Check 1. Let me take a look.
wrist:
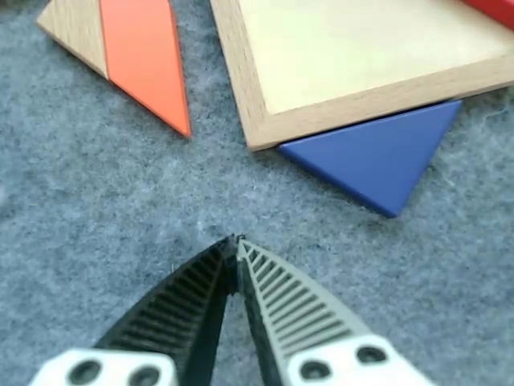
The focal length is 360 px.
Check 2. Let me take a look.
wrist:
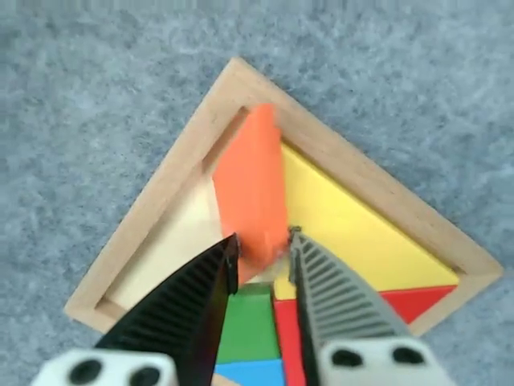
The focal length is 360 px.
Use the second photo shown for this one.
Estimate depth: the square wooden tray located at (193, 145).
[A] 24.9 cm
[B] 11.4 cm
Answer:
B
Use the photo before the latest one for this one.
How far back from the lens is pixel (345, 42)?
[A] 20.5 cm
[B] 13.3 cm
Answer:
B
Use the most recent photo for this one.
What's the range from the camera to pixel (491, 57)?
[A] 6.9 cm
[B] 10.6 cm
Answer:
B
